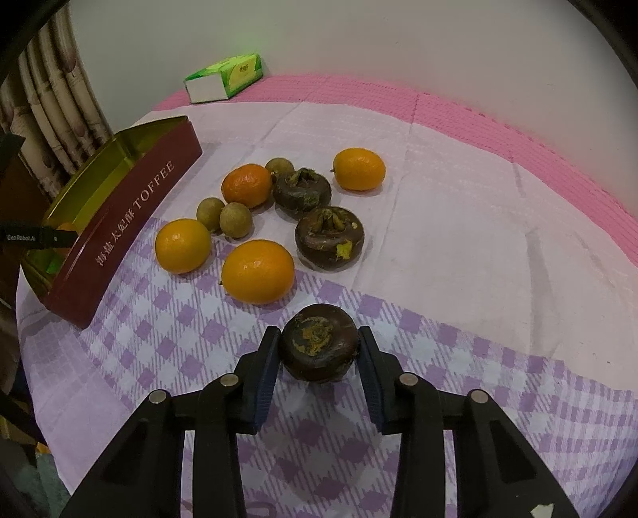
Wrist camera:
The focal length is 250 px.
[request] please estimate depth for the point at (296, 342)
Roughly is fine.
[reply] 0.11 m
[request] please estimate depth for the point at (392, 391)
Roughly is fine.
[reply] 0.07 m
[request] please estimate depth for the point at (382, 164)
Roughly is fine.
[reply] 0.17 m
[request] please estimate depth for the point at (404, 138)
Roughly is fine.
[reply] 0.23 m
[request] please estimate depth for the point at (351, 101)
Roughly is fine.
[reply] 0.29 m
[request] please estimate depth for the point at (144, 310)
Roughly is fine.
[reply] 0.14 m
